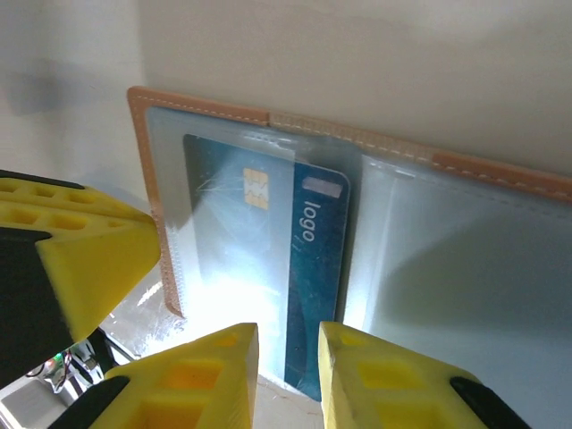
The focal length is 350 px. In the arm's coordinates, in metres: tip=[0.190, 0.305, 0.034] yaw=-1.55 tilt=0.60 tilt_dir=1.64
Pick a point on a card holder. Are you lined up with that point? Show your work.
Card holder: at (500, 170)
Where the gripper would land if it went straight down: (318, 306)
Gap right in the picture ≈ 0.035 m
Gap up in the picture ≈ 0.049 m
Picture right, in the arm's axes = (cos(yaw), sin(yaw)) = (cos(-1.55), sin(-1.55)) = (0.021, -1.000)
Picture up, in the arm's axes = (-sin(yaw), cos(yaw)) = (1.000, 0.021)
Move = gap right × picture right + gap up × picture up = 0.035 × (0.021, -1.000) + 0.049 × (1.000, 0.021) = (0.050, -0.034) m
New position = tip + move = (0.190, 0.305) + (0.050, -0.034) = (0.240, 0.271) m
Length of the move = √(0.050² + (-0.034)²) = 0.060 m
Lined up (within 0.02 m)? 0.060 ≥ 0.02, so no
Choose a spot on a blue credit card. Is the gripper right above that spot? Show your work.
Blue credit card: at (315, 268)
Where the gripper would land if it went straight down: (318, 306)
Gap right in the picture ≈ -0.002 m
Gap up in the picture ≈ 0.013 m
Picture right, in the arm's axes = (cos(yaw), sin(yaw)) = (cos(-1.55), sin(-1.55)) = (0.021, -1.000)
Picture up, in the arm's axes = (-sin(yaw), cos(yaw)) = (1.000, 0.021)
Move = gap right × picture right + gap up × picture up = -0.002 × (0.021, -1.000) + 0.013 × (1.000, 0.021) = (0.013, 0.002) m
New position = tip + move = (0.190, 0.305) + (0.013, 0.002) = (0.203, 0.307) m
Length of the move = √(0.013² + 0.002²) = 0.013 m
Lined up (within 0.02 m)? 0.013 < 0.02, so yes
